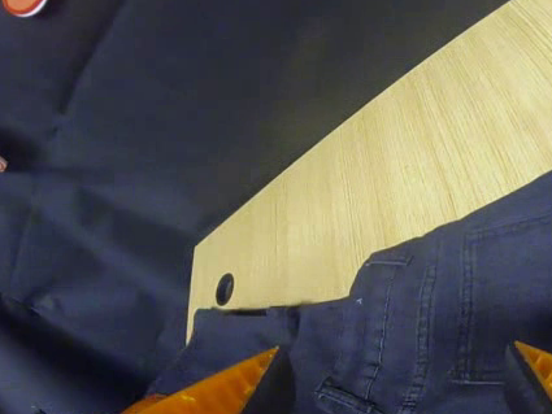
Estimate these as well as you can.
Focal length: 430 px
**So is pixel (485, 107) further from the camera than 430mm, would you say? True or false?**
False

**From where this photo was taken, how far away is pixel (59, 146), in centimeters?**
50.4cm

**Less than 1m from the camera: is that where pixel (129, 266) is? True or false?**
True

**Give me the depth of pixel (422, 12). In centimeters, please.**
35.2cm

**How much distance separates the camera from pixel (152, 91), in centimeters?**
42.8cm

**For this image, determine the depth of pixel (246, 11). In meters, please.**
0.346m

